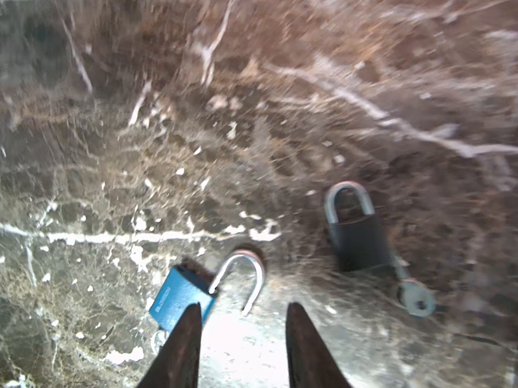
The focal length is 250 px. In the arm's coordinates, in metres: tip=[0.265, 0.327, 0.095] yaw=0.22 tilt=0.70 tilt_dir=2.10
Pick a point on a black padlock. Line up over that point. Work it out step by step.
Black padlock: at (358, 238)
Going straight down, the gripper lands at: (268, 276)
Gap right in the image ≈ 0.057 m
Gap up in the image ≈ 0.024 m
Image right, in the arm's axes = (cos(yaw), sin(yaw)) = (cos(0.22), sin(0.22)) = (0.976, 0.218)
Image up, in the arm's axes = (-sin(yaw), cos(yaw)) = (-0.218, 0.976)
Move = gap right × image right + gap up × image up = 0.057 × (0.976, 0.218) + 0.024 × (-0.218, 0.976) = (0.050, 0.036) m
New position = tip + move = (0.265, 0.327) + (0.050, 0.036) = (0.315, 0.363) m
Distance to move = √(0.050² + 0.036²) = 0.062 m
Already lined up (within 0.02 m)? 0.062 ≥ 0.02, so no
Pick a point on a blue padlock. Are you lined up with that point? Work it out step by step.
Blue padlock: at (180, 296)
Going straight down, the gripper lands at: (268, 276)
Gap right in the image ≈ -0.058 m
Gap up in the image ≈ -0.012 m
Image right, in the arm's axes = (cos(yaw), sin(yaw)) = (cos(0.22), sin(0.22)) = (0.976, 0.218)
Image up, in the arm's axes = (-sin(yaw), cos(yaw)) = (-0.218, 0.976)
Move = gap right × image right + gap up × image up = -0.058 × (0.976, 0.218) + (-0.012) × (-0.218, 0.976) = (-0.054, -0.024) m
New position = tip + move = (0.265, 0.327) + (-0.054, -0.024) = (0.211, 0.303) m
Distance to move = √((-0.054)² + (-0.024)²) = 0.059 m
Lined up (within 0.02 m)? 0.059 ≥ 0.02, so no
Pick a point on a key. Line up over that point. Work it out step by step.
Key: at (417, 300)
Going straight down, the gripper lands at: (268, 276)
Gap right in the image ≈ 0.089 m
Gap up in the image ≈ -0.010 m
Image right, in the arm's axes = (cos(yaw), sin(yaw)) = (cos(0.22), sin(0.22)) = (0.976, 0.218)
Image up, in the arm's axes = (-sin(yaw), cos(yaw)) = (-0.218, 0.976)
Move = gap right × image right + gap up × image up = 0.089 × (0.976, 0.218) + (-0.010) × (-0.218, 0.976) = (0.089, 0.010) m
New position = tip + move = (0.265, 0.327) + (0.089, 0.010) = (0.354, 0.337) m
Distance to move = √(0.089² + 0.010²) = 0.090 m
Already lined up (within 0.02 m)? 0.090 ≥ 0.02, so no
